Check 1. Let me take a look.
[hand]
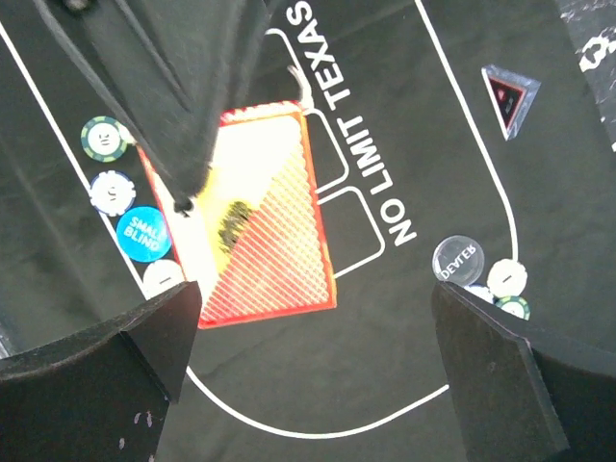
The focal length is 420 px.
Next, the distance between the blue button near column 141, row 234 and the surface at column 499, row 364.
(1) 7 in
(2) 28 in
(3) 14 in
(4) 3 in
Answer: 3
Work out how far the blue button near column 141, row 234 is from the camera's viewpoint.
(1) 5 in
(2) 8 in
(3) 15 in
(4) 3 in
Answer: 3
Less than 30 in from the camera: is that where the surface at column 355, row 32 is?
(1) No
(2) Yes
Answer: 2
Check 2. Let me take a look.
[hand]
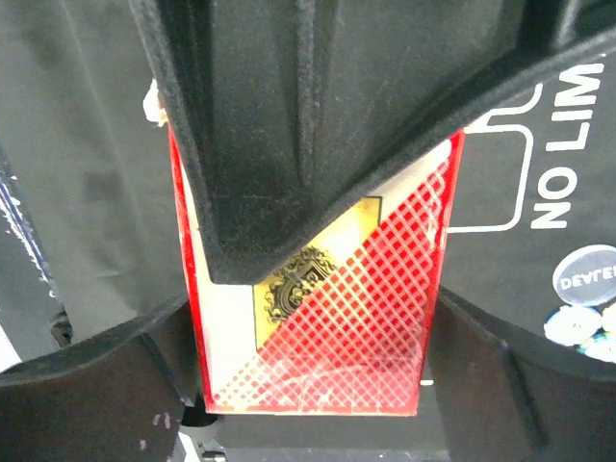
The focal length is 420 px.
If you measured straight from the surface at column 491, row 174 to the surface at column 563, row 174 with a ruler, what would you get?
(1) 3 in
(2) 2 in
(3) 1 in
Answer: 2
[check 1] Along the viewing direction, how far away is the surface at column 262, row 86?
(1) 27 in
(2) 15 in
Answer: 2
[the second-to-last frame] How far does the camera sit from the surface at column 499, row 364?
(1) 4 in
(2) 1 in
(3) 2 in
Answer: 1
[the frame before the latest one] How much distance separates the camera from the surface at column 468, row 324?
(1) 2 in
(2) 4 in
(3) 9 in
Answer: 2
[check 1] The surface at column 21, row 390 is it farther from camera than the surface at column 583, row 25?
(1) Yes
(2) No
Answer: 2
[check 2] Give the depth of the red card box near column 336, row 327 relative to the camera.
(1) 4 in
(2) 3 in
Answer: 1
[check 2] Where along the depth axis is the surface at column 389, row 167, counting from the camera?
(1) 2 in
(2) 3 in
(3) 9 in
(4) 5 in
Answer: 2
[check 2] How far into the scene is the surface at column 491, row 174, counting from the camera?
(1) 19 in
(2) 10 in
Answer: 2
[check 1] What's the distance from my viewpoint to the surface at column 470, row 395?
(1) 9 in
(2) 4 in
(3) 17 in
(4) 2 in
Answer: 2
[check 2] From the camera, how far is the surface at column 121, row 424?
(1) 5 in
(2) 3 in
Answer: 2
